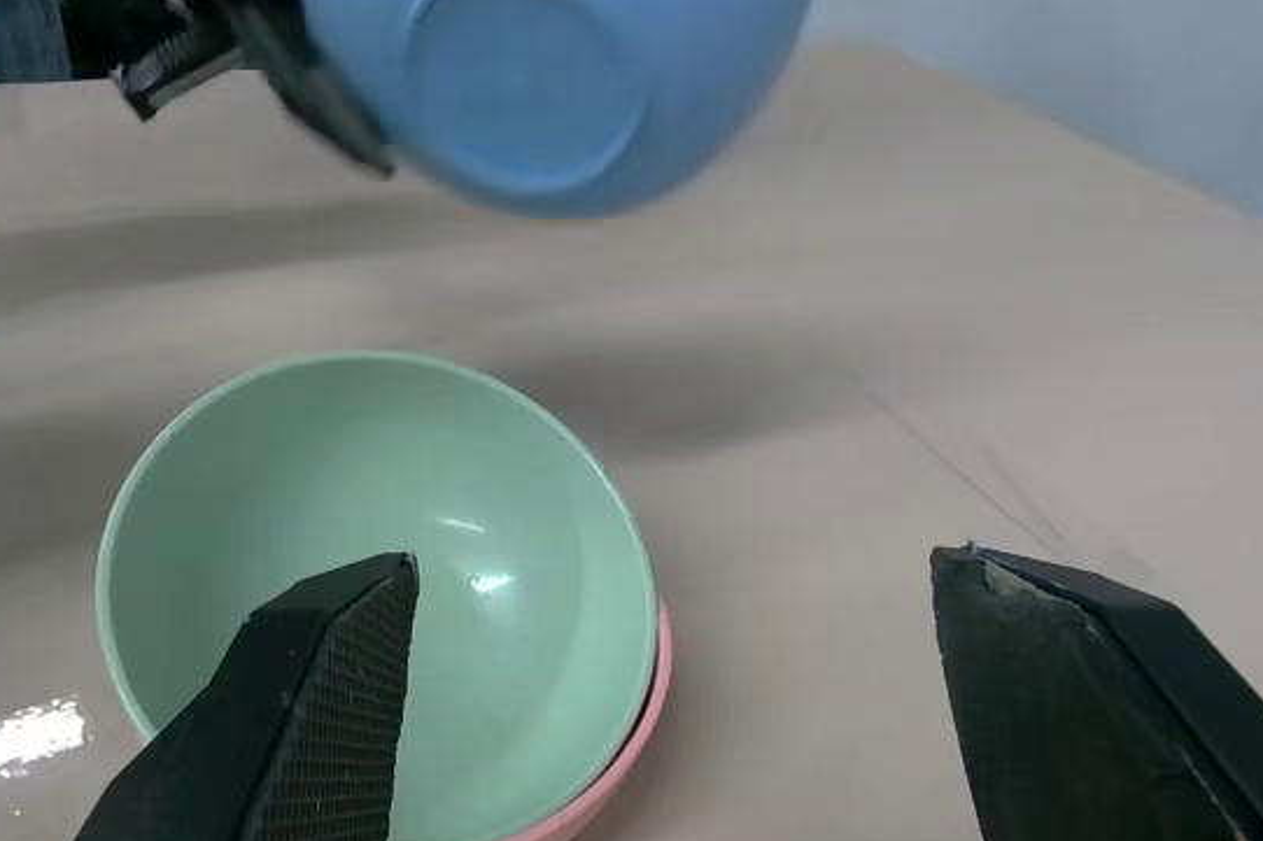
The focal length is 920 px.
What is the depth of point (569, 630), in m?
0.256
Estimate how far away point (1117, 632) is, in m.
0.071
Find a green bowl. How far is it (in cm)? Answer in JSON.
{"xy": [311, 467], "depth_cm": 25.3}
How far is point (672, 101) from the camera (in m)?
0.221
